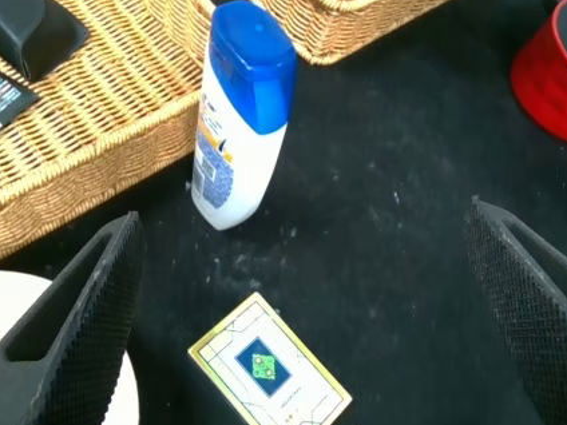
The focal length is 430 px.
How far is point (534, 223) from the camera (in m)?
0.399
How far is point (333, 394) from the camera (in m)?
0.286
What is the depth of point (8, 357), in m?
0.074
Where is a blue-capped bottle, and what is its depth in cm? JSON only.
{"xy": [252, 60], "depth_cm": 18.7}
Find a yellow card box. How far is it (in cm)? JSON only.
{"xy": [278, 385], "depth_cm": 28.0}
